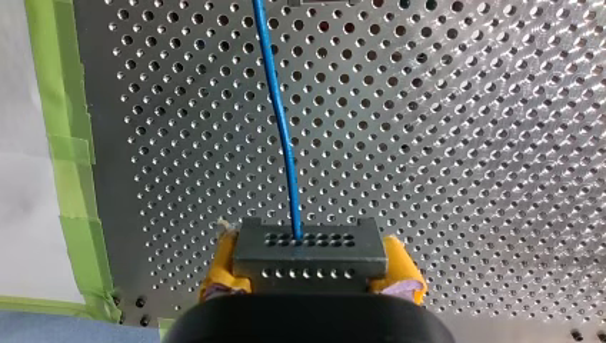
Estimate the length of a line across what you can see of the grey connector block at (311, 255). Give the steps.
Actual size: about 4.5 cm
Edges: (232, 255), (385, 255)
Size in pixels = 385 - 232 = 153 px
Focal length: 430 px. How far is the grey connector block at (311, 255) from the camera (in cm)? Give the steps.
Distance = focal length * actual size / size in pixels = 430 * 4.5 / 153 = 12.6 cm
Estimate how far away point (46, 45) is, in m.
0.361
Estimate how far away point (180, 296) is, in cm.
49.3
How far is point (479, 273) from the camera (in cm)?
45.6
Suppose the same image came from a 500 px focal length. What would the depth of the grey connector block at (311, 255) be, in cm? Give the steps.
Distance = focal length * actual size / size in pixels = 500 * 4.5 / 153 = 14.7 cm
